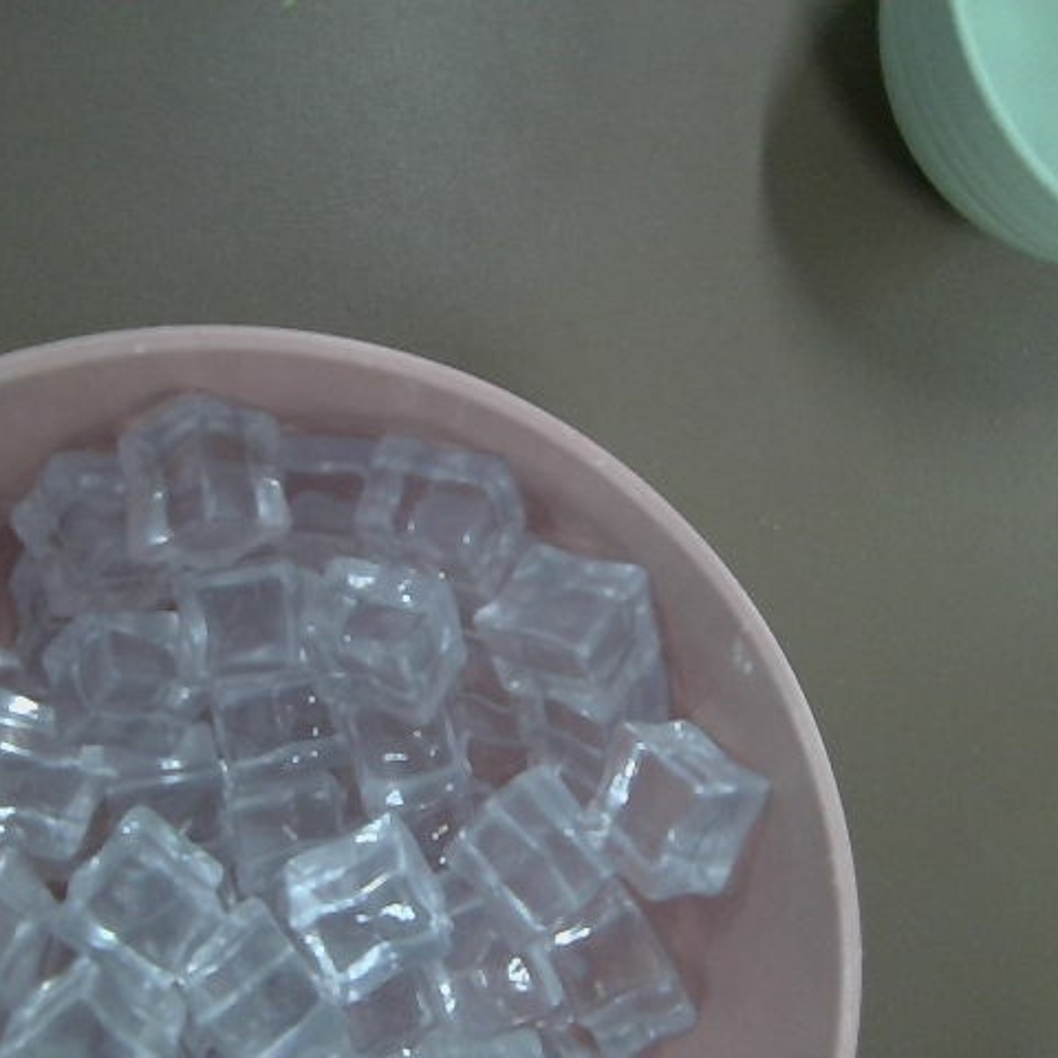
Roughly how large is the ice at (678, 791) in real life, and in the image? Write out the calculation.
Actual size ≈ 3.2 cm
Edge pixels: (635, 884), (705, 734)
Apparent size = √((705 − 635)² + (884 − 734)²) = 166 px
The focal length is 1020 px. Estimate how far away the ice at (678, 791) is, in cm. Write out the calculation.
Depth = focal length × actual size / apparent size = 1020 × 3.2 / 166 = 19.7 cm
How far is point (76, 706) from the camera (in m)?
0.189
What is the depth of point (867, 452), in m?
0.278
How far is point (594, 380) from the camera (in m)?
0.262
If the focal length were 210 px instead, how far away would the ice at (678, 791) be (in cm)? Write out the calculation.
Depth = focal length × actual size / apparent size = 210 × 3.2 / 166 = 4.0 cm
